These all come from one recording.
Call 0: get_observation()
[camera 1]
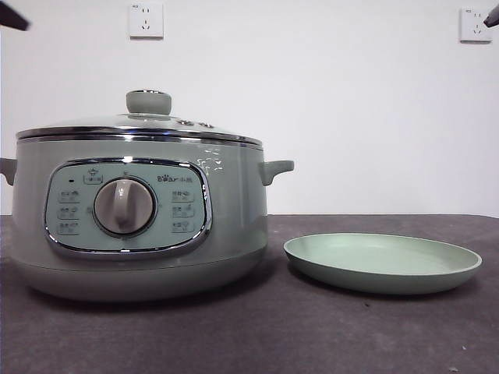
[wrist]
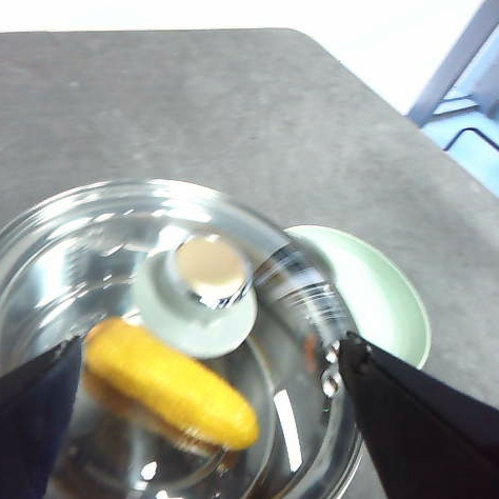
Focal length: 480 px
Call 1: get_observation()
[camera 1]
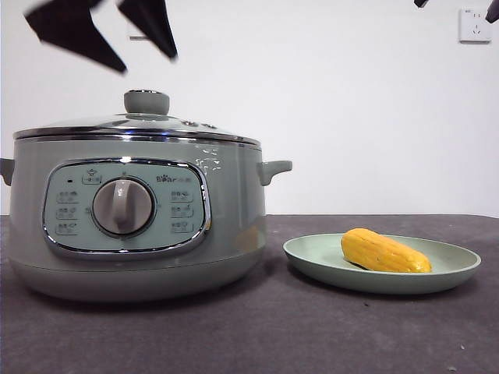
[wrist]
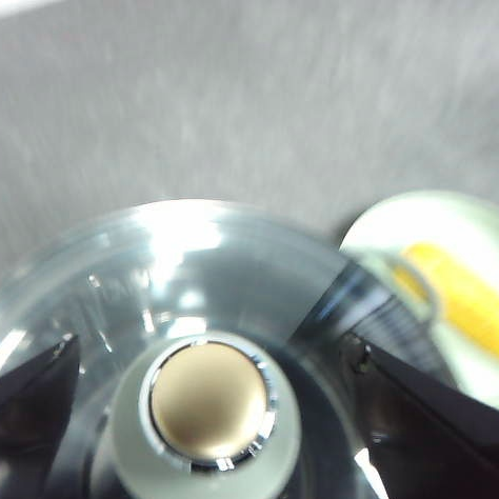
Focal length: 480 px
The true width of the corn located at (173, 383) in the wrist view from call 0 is 36 millimeters.
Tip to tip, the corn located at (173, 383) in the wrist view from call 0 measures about 104 millimeters.
